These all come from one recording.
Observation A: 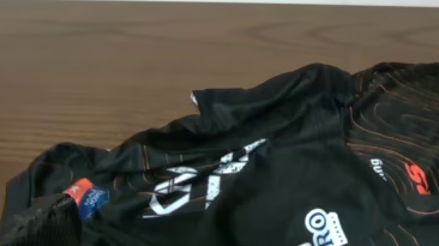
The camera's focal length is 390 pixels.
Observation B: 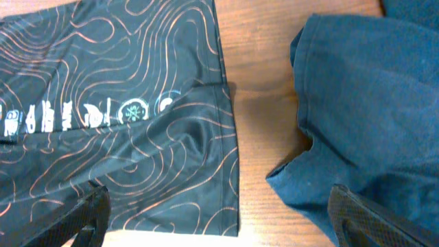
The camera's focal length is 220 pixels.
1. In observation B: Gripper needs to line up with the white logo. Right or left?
left
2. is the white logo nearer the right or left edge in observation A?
right
